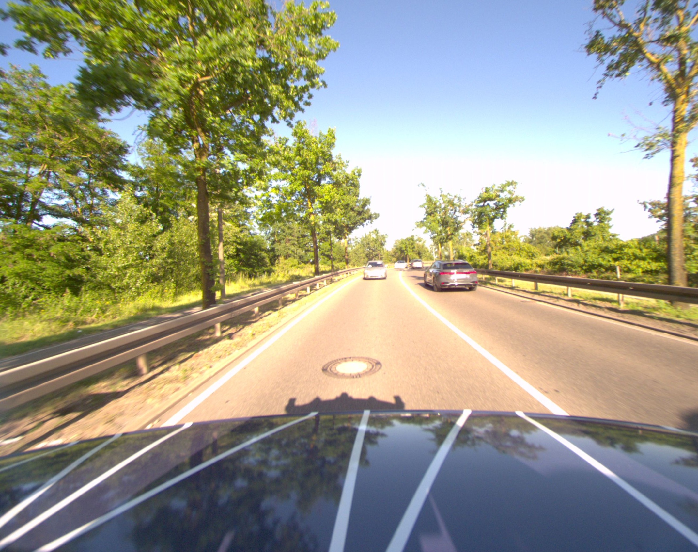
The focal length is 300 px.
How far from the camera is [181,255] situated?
15.8m

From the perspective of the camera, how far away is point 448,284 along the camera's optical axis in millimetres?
11197

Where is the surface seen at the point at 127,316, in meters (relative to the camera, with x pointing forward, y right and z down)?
(10.53, -7.36, 1.32)

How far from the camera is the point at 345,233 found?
99.8 ft

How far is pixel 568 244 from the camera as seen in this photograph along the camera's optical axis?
898 inches

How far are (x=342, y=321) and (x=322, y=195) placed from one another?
486 inches

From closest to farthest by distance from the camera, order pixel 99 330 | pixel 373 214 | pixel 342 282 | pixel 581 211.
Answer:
pixel 99 330 → pixel 342 282 → pixel 581 211 → pixel 373 214

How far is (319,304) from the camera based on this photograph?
1127 cm

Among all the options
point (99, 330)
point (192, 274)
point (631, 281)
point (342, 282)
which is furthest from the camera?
point (342, 282)

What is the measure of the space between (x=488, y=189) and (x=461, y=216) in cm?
1138

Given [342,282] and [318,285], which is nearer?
[318,285]

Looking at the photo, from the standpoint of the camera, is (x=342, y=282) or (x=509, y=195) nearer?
(x=509, y=195)

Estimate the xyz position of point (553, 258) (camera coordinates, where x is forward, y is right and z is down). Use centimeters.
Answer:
(1733, 1256, -105)

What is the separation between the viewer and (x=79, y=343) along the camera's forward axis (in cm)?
730

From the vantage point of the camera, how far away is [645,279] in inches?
407

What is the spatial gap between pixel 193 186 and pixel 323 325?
4550 millimetres

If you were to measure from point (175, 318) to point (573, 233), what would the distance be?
86.4ft

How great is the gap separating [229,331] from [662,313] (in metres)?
9.89

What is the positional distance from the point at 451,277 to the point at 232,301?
9409 mm

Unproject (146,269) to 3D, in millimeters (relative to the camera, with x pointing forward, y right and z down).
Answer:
(13116, -8487, -281)

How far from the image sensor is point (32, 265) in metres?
14.1

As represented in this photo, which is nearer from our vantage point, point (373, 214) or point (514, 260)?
point (514, 260)

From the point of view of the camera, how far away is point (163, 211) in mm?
25066
